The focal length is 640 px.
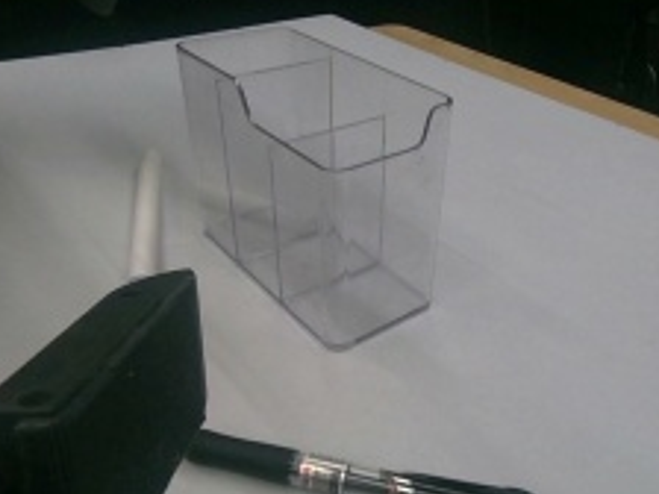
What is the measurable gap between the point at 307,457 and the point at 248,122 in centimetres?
13.2

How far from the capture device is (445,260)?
0.332 m

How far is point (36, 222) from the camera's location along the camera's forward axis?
0.363 metres

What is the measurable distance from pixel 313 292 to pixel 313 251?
21 millimetres

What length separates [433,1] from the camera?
1.603 meters

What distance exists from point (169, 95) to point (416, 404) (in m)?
0.378

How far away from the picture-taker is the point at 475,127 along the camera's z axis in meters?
0.485

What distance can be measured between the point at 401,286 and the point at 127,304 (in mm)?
202

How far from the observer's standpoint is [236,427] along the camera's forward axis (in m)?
0.238

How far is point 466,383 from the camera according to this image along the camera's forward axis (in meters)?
0.255

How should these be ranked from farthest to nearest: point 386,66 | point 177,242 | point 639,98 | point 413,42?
point 639,98 → point 413,42 → point 386,66 → point 177,242

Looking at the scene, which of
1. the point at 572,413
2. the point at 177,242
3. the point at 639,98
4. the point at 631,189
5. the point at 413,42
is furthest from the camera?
the point at 639,98

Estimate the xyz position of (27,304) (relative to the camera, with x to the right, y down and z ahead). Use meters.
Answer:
(-0.136, 0.026, 0.302)

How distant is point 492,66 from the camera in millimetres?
681

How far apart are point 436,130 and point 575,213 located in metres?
0.171

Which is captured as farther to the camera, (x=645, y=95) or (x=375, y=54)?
(x=645, y=95)

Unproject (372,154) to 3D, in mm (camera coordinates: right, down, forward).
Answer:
(20, -41, 287)

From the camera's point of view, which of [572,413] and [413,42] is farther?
[413,42]

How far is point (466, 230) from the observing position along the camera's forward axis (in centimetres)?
35.7

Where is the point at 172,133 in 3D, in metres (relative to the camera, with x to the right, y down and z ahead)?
(-0.110, -0.080, 0.466)

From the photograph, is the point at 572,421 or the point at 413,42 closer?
the point at 572,421

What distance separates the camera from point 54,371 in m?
0.070

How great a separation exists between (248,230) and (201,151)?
0.048 meters
